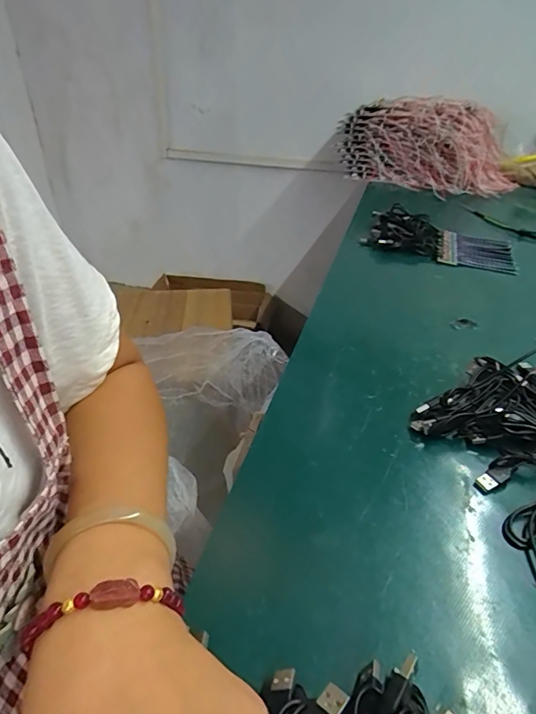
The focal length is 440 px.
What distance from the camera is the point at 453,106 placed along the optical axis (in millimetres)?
1016

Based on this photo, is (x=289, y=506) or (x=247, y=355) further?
(x=247, y=355)

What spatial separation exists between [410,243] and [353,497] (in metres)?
0.536

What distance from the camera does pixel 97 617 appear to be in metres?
0.168

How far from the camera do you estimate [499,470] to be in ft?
1.194

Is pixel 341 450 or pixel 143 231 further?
pixel 143 231

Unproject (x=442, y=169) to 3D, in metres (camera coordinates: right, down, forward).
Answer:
(0.425, -0.458, 1.065)

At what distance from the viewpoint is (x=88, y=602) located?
167 millimetres

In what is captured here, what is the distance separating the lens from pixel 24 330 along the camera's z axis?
0.208 m

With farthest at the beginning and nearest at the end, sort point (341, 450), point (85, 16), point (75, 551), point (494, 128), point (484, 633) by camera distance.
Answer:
1. point (85, 16)
2. point (494, 128)
3. point (341, 450)
4. point (484, 633)
5. point (75, 551)

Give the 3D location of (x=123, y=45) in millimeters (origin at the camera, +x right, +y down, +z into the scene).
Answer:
(-435, -938, 1314)

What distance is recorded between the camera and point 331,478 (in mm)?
353

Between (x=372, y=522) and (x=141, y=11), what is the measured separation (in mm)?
1517

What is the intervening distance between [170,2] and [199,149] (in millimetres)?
383

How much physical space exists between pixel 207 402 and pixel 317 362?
0.277 m

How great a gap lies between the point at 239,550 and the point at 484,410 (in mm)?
247

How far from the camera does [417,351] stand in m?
0.520

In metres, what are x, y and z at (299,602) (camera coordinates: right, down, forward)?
(0.020, 0.155, 0.275)

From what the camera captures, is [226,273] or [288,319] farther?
[226,273]

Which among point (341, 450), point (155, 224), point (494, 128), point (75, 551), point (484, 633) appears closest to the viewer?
point (75, 551)

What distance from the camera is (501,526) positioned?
32.6 centimetres

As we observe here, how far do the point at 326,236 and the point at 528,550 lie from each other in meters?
1.391

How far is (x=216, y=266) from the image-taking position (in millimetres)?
1854
